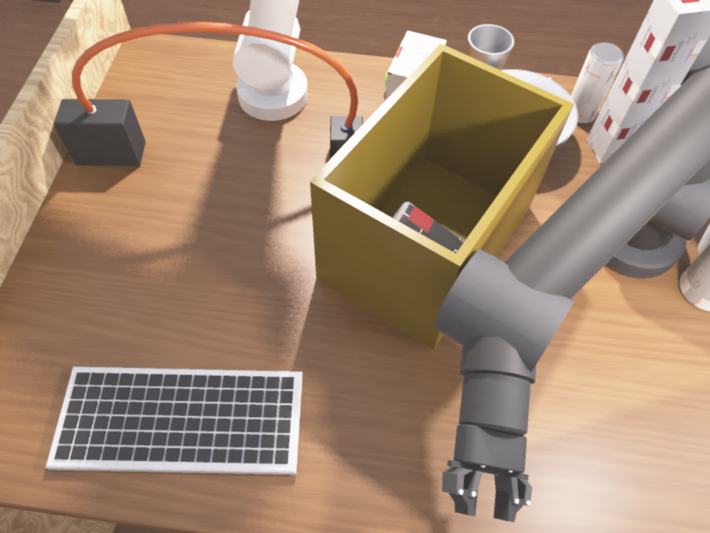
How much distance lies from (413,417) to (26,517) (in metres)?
0.704

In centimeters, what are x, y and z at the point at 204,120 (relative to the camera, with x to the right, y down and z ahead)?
(-26.0, -25.2, 106.8)

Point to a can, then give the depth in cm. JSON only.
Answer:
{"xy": [596, 80], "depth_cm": 99.8}

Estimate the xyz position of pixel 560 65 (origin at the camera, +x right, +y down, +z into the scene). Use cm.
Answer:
(75.5, -73.9, 227.7)

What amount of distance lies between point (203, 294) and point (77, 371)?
19.3 centimetres

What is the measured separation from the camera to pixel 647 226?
860mm

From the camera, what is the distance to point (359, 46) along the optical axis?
7.579ft

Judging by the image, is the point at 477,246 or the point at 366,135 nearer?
the point at 477,246

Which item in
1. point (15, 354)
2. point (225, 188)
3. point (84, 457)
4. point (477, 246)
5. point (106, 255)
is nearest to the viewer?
point (477, 246)

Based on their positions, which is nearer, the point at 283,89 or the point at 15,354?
the point at 15,354

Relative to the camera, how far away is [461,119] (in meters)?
0.917

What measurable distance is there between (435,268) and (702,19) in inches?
19.62

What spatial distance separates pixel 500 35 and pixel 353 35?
1.368 meters

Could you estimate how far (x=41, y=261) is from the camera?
2.991 feet

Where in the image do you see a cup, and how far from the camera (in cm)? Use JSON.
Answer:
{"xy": [490, 44], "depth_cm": 110.4}

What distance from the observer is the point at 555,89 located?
1046 millimetres

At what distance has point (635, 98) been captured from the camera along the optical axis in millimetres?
911

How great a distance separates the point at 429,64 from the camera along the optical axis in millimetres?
830

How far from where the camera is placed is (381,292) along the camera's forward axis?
0.817m
